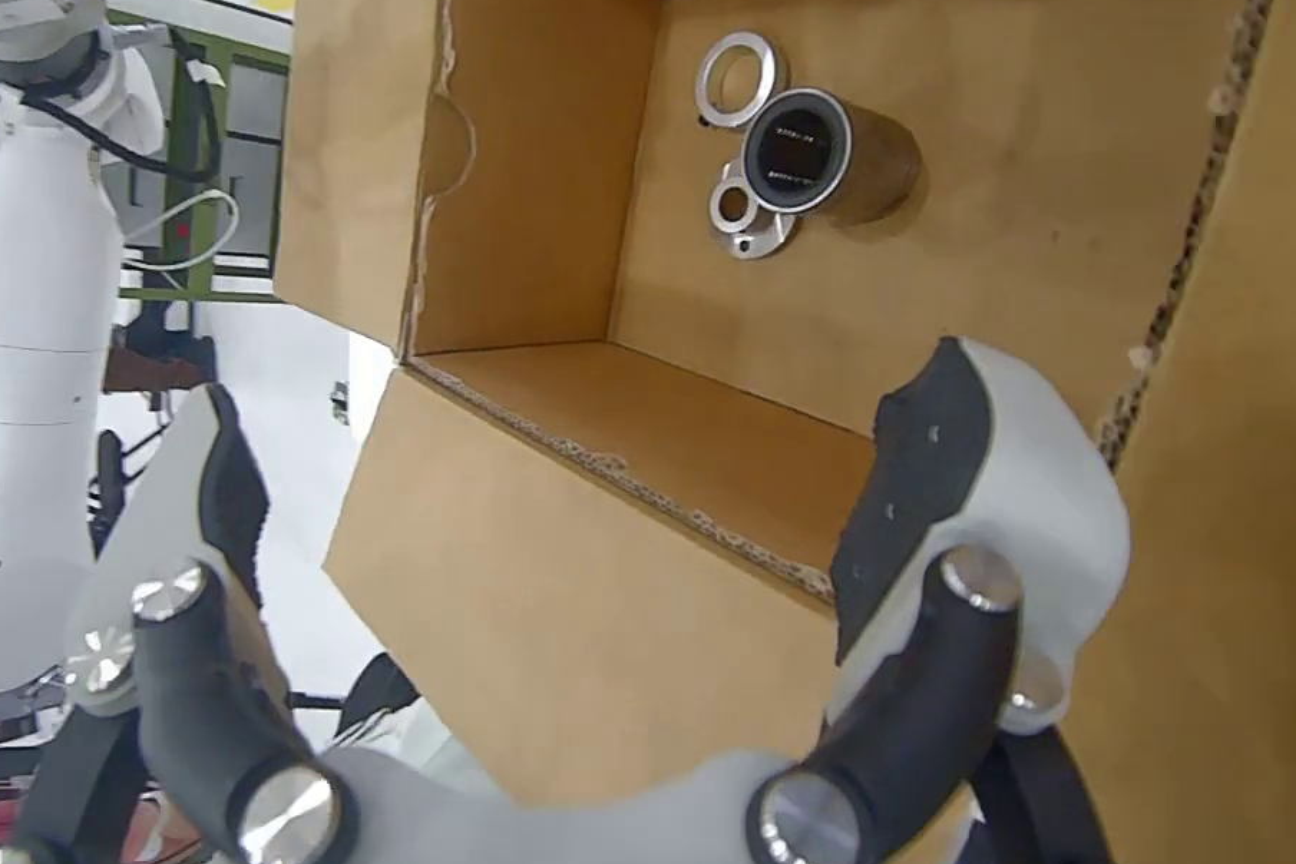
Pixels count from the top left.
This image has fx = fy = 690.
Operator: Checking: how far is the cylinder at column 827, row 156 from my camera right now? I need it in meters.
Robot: 0.278 m, roughly.
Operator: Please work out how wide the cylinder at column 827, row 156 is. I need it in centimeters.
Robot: Best guess: 4.4 cm.
